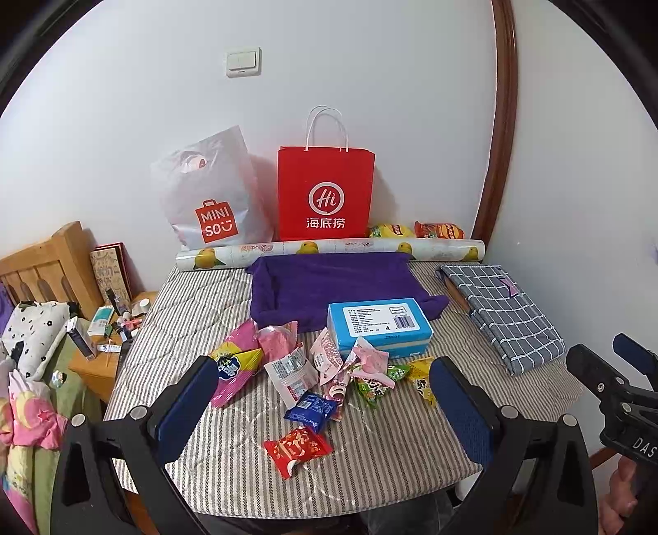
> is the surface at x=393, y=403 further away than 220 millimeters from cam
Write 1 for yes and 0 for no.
1
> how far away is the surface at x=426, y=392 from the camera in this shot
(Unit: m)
Its depth is about 0.317 meters.
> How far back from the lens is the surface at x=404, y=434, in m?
Somewhere near 0.284 meters.
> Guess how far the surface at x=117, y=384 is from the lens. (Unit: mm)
Roughly 293 millimeters.
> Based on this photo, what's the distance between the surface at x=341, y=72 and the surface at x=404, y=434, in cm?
Close to 77.3 centimeters.
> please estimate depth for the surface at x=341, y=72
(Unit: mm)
The camera is 478 millimeters from the surface at x=341, y=72.
